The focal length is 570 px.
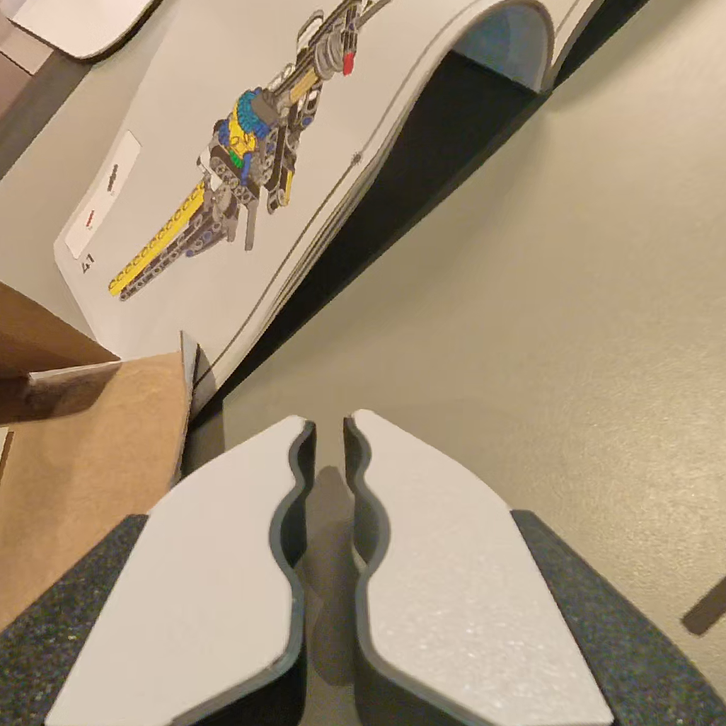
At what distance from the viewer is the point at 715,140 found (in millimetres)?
160

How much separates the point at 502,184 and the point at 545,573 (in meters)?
0.129

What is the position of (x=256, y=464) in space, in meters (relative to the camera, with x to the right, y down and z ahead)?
(-0.020, 0.020, 0.104)

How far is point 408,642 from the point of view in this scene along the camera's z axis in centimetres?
6.8

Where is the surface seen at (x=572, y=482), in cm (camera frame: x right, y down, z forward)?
(4.9, 2.9, 13.3)

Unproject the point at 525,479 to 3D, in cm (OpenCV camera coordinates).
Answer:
(3.9, 3.0, 13.7)

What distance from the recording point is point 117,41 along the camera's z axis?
316 mm

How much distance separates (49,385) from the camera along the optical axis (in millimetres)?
219

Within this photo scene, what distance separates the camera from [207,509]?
0.092m

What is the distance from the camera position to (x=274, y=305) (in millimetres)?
177

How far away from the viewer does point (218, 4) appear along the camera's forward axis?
221 millimetres

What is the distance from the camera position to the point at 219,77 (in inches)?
8.38

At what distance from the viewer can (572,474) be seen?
0.440ft
